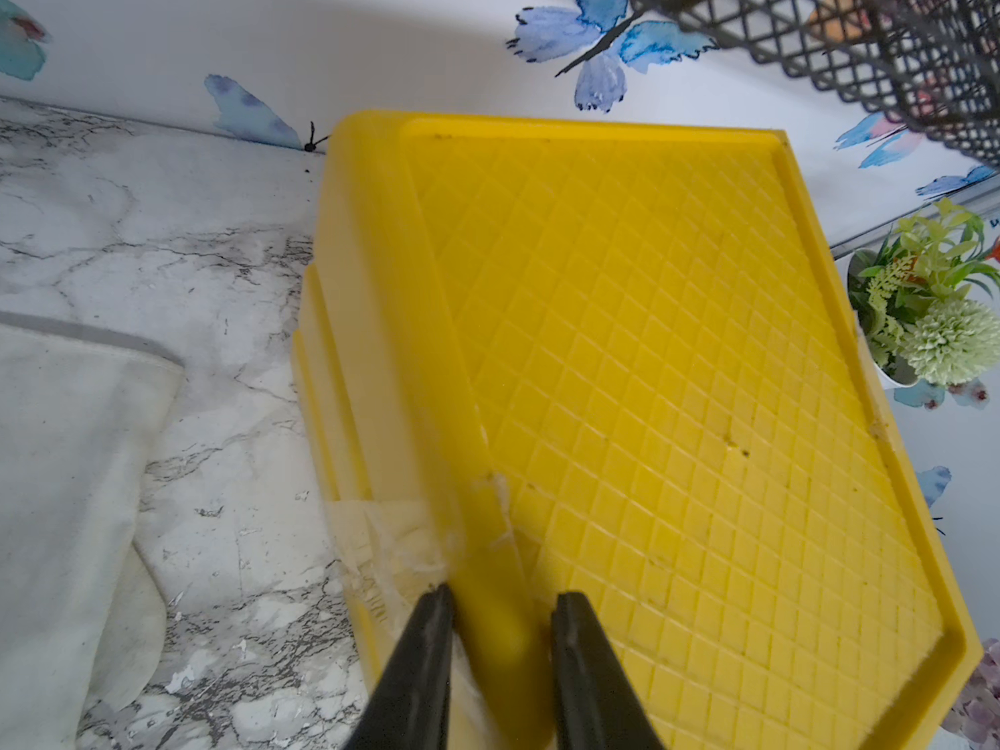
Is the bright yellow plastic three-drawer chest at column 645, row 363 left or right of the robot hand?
Right.
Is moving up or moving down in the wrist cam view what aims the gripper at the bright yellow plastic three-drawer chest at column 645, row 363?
Up.
